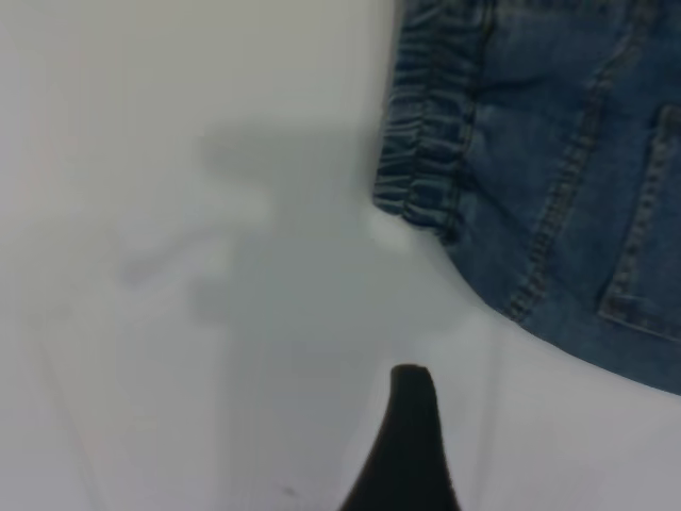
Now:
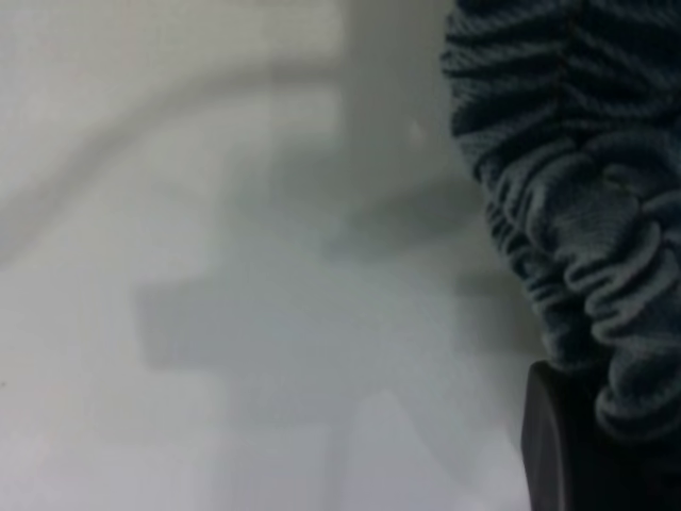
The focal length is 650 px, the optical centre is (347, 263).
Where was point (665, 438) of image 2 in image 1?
on the gripper
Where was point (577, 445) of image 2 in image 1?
on the gripper
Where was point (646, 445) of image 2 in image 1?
on the gripper
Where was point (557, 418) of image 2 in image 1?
on the gripper
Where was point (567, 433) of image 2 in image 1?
on the gripper
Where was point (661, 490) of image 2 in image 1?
on the gripper
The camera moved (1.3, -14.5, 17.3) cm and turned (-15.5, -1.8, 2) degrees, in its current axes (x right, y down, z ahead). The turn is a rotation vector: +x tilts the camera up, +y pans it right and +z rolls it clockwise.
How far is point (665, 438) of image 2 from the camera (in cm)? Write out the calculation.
Match in image 1: it moves with the camera, so can't triangulate
Depth by eye ~ 10.0 cm
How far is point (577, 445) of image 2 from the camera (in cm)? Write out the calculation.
Match in image 1: it moves with the camera, so can't triangulate
Depth by eye ~ 9.8 cm
